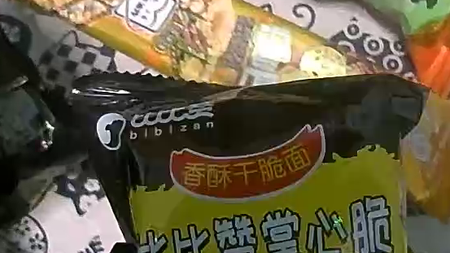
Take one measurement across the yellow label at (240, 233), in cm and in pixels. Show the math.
Actual size ~ 5.5 cm
Edges: (139, 243), (403, 218)
Size in pixels = sqrt((403 - 139)**2 + (243 - 218)**2) = 265 px
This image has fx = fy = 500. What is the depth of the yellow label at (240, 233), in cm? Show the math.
Depth = focal length * actual size / size in pixels = 500 * 5.5 / 265 = 10.4 cm
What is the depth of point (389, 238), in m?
0.10
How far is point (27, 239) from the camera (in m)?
0.20
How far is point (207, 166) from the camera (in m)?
0.10
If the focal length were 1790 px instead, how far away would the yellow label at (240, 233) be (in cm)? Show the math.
Depth = focal length * actual size / size in pixels = 1790 * 5.5 / 265 = 37.2 cm
